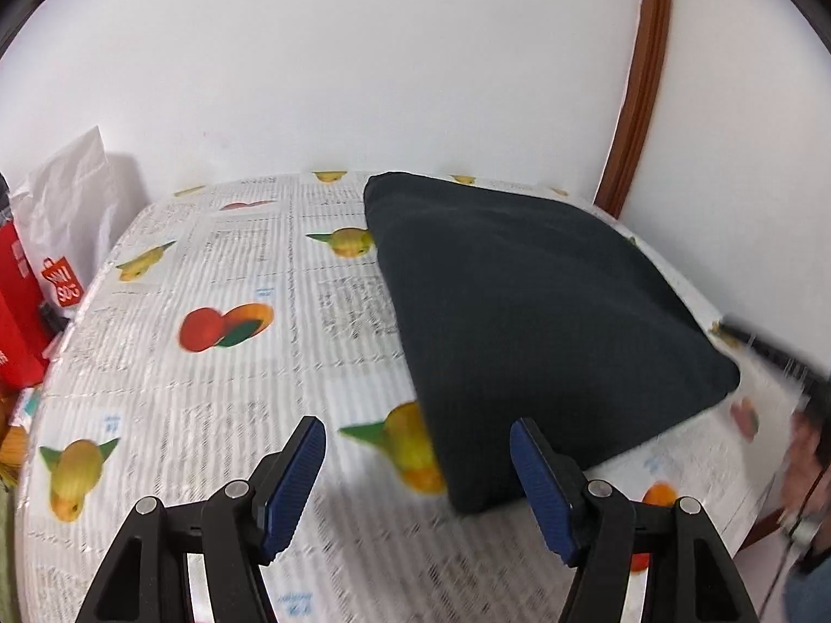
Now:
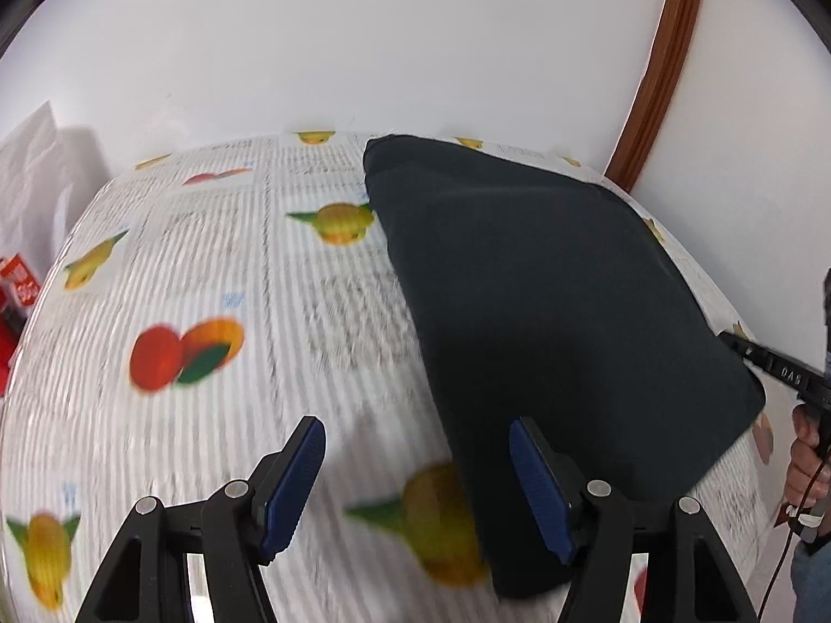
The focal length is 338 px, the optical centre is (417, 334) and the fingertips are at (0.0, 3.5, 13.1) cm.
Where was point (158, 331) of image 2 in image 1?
[204, 311]
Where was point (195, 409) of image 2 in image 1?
[232, 361]
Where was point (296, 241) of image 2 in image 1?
[315, 253]
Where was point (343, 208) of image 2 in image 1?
[352, 231]
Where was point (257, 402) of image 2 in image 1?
[281, 356]
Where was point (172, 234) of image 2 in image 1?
[214, 246]
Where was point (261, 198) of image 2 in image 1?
[286, 222]
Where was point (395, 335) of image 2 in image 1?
[387, 317]
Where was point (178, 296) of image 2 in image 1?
[220, 288]
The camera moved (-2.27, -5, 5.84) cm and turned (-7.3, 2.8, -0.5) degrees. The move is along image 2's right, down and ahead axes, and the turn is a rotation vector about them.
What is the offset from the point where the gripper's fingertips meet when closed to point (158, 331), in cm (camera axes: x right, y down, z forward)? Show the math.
In image 1: (204, 311)
Lens distortion: too large to triangulate
Depth ~ 17.3 cm
Right of the camera ~ -17.0 cm
Down from the camera ~ -0.2 cm
From the fingertips = (right, down, depth) - fingertips = (-17.0, -0.2, 17.3) - (0.0, 3.5, 13.1) = (-17.0, -3.7, 4.2) cm
Is that point where the fingertips would close? no
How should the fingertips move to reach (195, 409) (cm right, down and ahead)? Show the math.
In image 1: (232, 361)
Lens distortion: too large to triangulate
Depth ~ 15.0 cm
Right of the camera ~ -12.0 cm
Down from the camera ~ 4.0 cm
From the fingertips = (right, down, depth) - fingertips = (-12.0, 4.0, 15.0) - (0.0, 3.5, 13.1) = (-12.0, 0.5, 1.9) cm
Is that point where the fingertips would close? no
